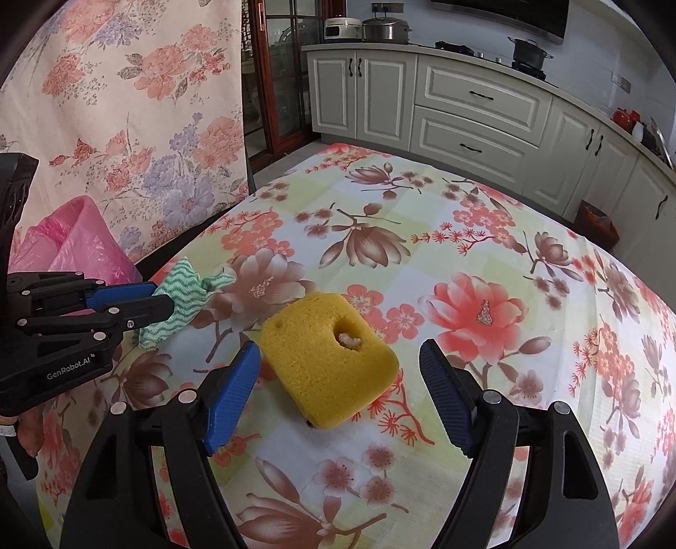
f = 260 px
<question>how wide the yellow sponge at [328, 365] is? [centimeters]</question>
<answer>Close to 5.2 centimeters.</answer>
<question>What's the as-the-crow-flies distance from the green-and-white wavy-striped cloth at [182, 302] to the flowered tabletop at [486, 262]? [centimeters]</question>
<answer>I get 23.6 centimeters.</answer>
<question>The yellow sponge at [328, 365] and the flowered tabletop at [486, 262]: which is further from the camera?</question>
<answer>I think the flowered tabletop.</answer>
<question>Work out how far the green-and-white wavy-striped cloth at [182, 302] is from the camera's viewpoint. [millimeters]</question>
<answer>The camera is 155 millimeters from the green-and-white wavy-striped cloth at [182, 302].</answer>
